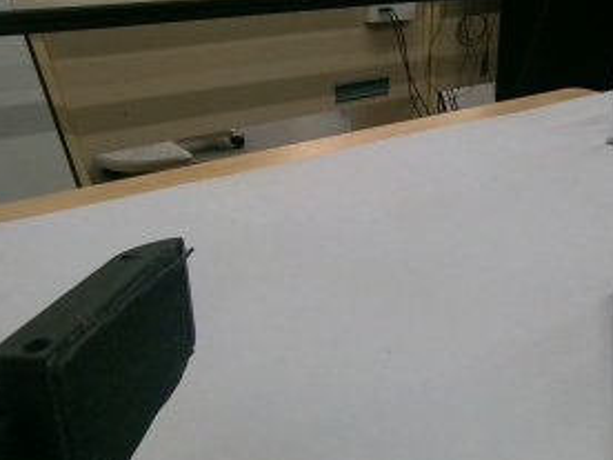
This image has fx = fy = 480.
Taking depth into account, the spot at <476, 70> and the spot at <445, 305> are 5.7 feet apart.
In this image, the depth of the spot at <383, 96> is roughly 5.5 feet.
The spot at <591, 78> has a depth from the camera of 4.0 feet.
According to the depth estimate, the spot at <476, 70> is 5.8 feet from the camera.
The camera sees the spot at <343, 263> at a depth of 1.0 feet.
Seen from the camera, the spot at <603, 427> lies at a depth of 0.6 feet.
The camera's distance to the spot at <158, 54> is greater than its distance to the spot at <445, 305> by 3.5 feet.
